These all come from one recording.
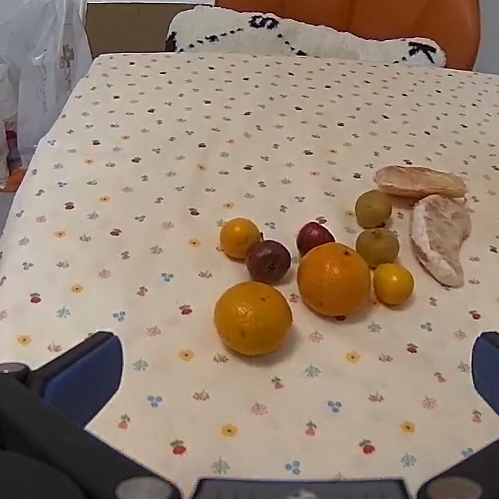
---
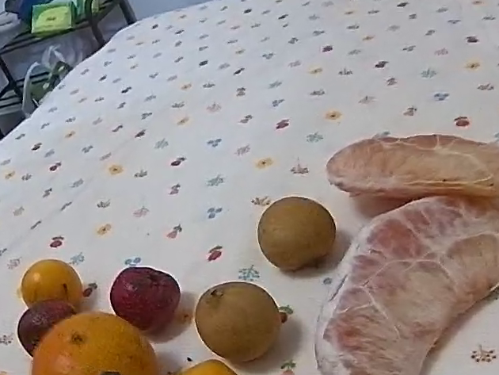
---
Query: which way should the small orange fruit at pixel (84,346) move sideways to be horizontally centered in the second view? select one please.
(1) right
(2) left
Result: 1
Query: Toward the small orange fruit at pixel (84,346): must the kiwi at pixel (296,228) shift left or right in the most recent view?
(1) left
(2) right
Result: 1
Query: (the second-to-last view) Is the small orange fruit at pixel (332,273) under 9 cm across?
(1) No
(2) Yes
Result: 2
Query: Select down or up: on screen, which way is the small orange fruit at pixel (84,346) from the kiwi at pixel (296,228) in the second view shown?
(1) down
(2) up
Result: 1
